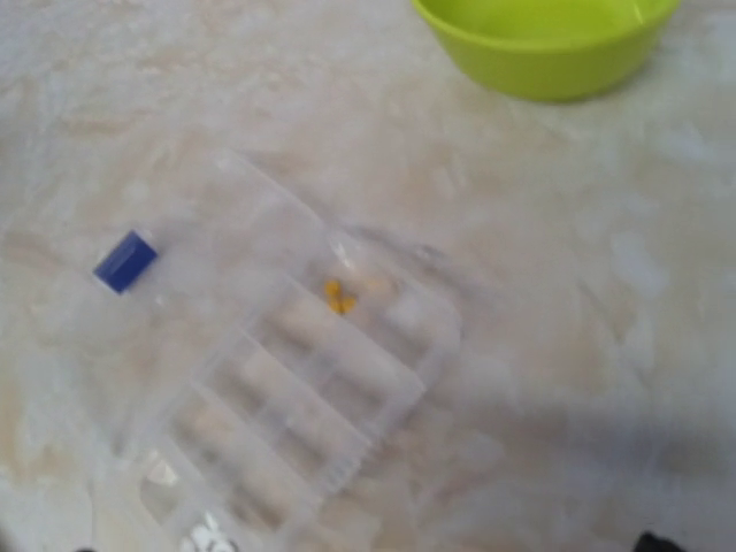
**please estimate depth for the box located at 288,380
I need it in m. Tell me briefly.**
The camera sees the box located at 288,380 at a depth of 0.209 m.

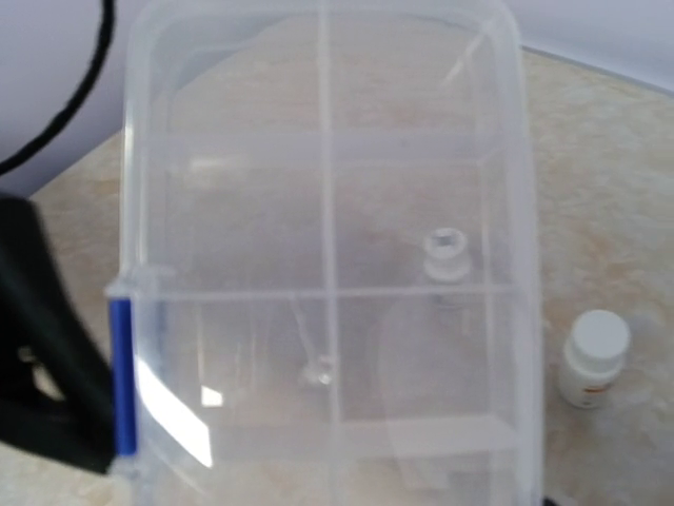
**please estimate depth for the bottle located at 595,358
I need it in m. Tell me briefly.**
The camera sees the bottle located at 595,358 at a depth of 0.248 m.

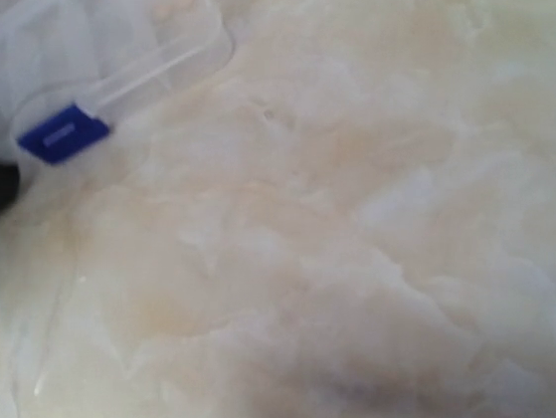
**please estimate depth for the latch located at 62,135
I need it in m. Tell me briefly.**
The camera sees the latch located at 62,135 at a depth of 0.163 m.

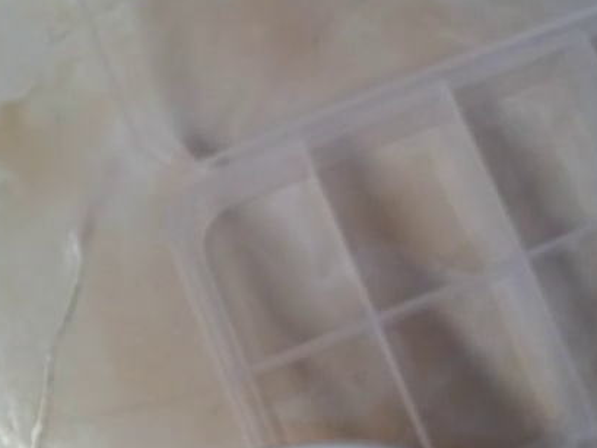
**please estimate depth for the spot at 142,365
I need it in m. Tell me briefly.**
The camera sees the spot at 142,365 at a depth of 0.134 m.

